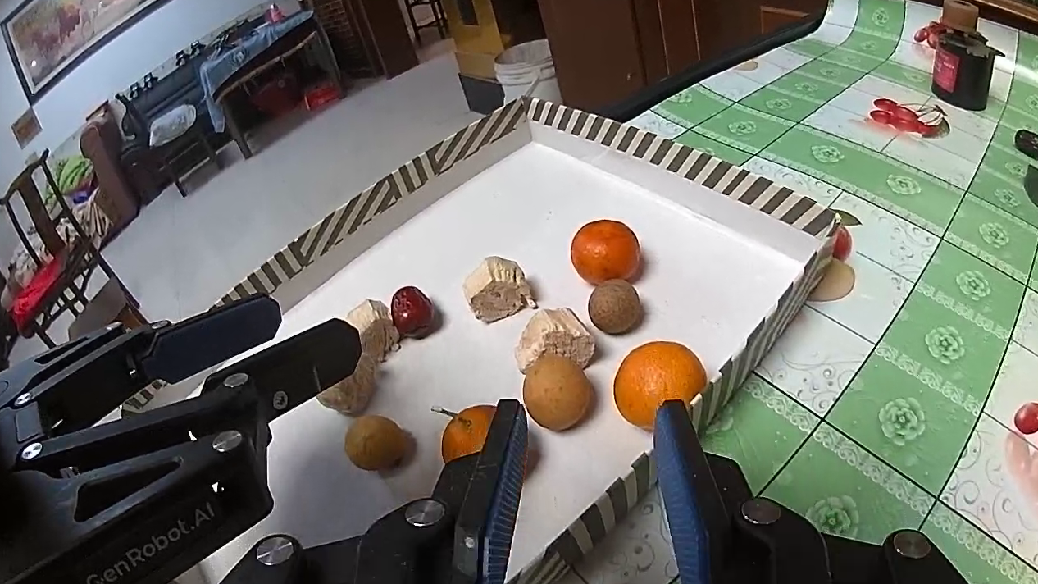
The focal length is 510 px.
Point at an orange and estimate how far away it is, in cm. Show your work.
Pixel: (657, 373)
Edge pixels: (616, 406), (693, 353)
Apparent span = √((693 - 616)² + (406 - 353)²) = 93 px
True span ≈ 3.3 cm
Distance = focal length × true span / apparent span = 510 × 3.3 / 93 = 18.1 cm
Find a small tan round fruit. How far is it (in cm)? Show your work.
Pixel: (557, 392)
Edge pixels: (530, 367), (582, 419)
Apparent span = √((582 - 530)² + (419 - 367)²) = 74 px
True span ≈ 2.7 cm
Distance = focal length × true span / apparent span = 510 × 2.7 / 74 = 18.6 cm
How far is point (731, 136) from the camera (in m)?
0.336
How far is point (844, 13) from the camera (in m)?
0.461
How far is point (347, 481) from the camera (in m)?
0.188
